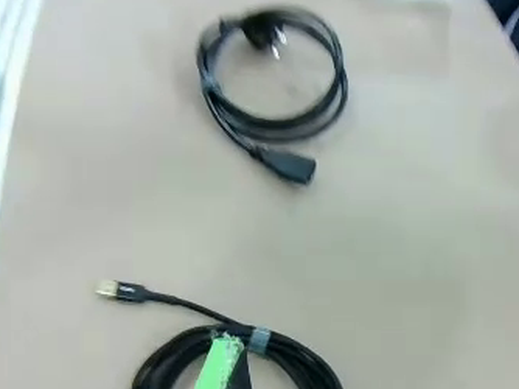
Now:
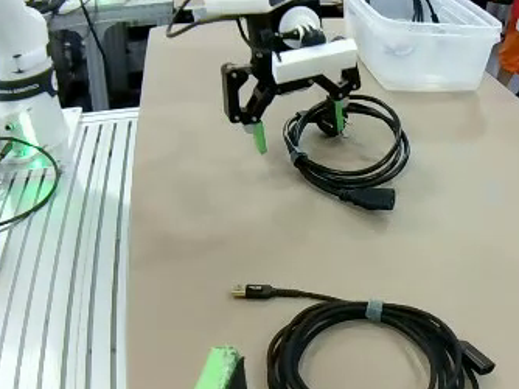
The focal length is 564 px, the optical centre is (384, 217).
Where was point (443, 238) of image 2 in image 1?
[363, 231]
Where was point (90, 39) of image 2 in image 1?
out of view
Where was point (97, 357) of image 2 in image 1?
out of view
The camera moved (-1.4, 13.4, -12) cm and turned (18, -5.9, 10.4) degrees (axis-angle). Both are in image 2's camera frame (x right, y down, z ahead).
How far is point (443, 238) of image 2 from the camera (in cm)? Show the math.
Same point in image 1: (363, 231)
Lens distortion: small
With the camera's turn undone = (363, 231) rotated by (-18, 5.9, -10.4) degrees = (442, 414)
Shift in y = 414 - 238 = 176 px
Pixels from centre = 414 - 217 = 197 px
Depth = (focal length * move down - pixels from centre * move ahead) / shift = (564 * 13.4 - 197 * (-12)) / 176 = (7557.6 - (-2364)) / 176 = 9921.6 / 176 = 56.4 cm
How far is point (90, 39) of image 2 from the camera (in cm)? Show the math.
Same point in image 1: out of view, so can't triangulate
Depth by eye: about 180.2 cm
